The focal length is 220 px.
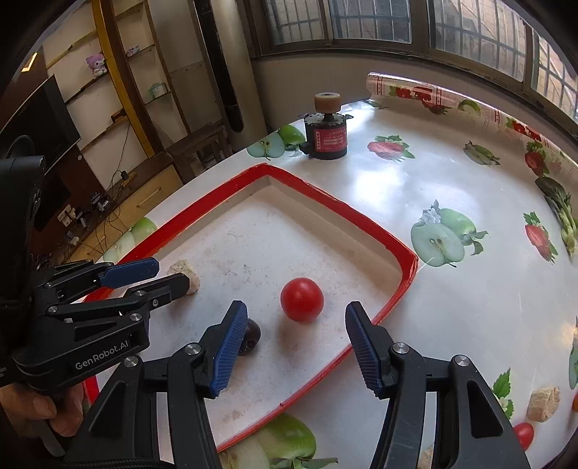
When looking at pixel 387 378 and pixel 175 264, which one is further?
pixel 175 264

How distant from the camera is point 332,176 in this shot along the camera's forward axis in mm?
266

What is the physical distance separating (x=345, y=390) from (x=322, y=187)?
0.21 meters

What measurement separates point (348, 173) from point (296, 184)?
83 millimetres

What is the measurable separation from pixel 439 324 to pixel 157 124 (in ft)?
6.88

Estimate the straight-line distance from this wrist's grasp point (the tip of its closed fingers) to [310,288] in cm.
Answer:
1.9

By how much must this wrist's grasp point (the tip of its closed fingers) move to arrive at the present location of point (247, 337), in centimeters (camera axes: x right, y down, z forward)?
(-3.2, 2.3, 0.9)

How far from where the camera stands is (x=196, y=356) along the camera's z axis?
0.07 metres

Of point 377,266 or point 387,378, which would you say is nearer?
point 387,378

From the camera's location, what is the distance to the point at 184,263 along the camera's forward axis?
17.5cm

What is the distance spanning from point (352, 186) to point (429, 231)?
10.3 centimetres

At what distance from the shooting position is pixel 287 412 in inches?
4.78

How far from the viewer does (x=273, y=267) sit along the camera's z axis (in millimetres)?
192

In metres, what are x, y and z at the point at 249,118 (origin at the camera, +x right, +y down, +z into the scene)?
(-0.383, -1.097, 1.623)

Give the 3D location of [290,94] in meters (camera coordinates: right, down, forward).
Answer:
(-0.031, -1.248, 1.489)

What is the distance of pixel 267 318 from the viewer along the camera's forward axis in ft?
0.54

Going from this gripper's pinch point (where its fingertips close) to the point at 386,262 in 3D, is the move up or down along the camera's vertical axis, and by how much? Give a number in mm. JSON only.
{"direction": "up", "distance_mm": 25}

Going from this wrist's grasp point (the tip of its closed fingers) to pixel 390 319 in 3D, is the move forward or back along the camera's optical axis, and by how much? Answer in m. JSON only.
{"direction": "forward", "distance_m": 0.022}

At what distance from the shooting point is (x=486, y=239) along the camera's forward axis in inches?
6.86

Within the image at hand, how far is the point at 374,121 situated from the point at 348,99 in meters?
1.16

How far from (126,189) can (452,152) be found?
1867 millimetres

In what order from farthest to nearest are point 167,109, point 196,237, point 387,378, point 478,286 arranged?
point 167,109, point 196,237, point 478,286, point 387,378

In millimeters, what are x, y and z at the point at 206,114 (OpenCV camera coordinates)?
(-802, -1221, 1648)

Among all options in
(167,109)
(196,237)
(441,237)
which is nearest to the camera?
(441,237)

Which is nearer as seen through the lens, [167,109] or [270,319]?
[270,319]

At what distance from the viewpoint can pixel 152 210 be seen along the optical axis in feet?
0.80

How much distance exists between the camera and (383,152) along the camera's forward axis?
287mm
